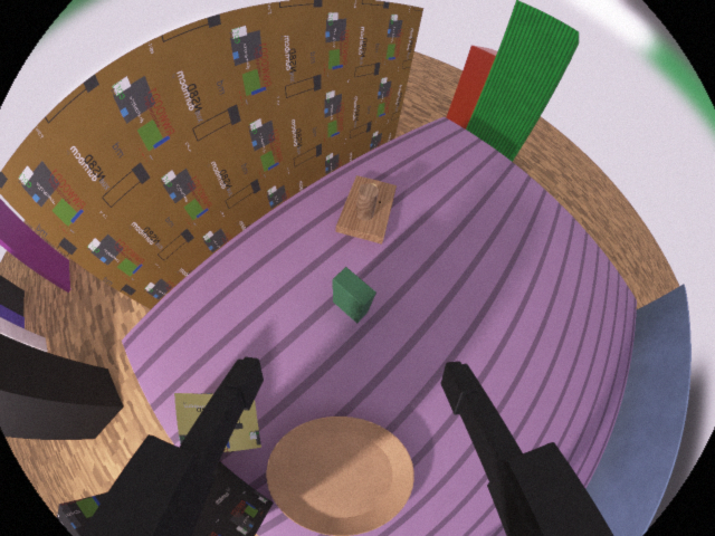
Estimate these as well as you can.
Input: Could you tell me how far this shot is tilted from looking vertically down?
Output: 27°
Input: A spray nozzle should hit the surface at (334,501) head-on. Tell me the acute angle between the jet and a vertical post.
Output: 0°
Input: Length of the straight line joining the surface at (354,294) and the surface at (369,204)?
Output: 14.3 cm
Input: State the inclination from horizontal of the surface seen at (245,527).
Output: 90°
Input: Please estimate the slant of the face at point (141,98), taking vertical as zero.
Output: 0°
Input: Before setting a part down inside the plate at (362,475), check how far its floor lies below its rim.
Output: 1.5 cm
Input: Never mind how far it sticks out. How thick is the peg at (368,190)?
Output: 2.7 cm
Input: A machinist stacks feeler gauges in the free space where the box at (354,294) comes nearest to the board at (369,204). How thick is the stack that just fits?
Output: 8.9 cm
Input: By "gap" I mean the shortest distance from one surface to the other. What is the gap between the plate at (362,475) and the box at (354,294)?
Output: 11.7 cm
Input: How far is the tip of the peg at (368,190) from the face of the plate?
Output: 5.2 cm
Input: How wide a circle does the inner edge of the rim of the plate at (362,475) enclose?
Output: 17.0 cm
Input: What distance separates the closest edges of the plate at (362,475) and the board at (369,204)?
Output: 24.2 cm
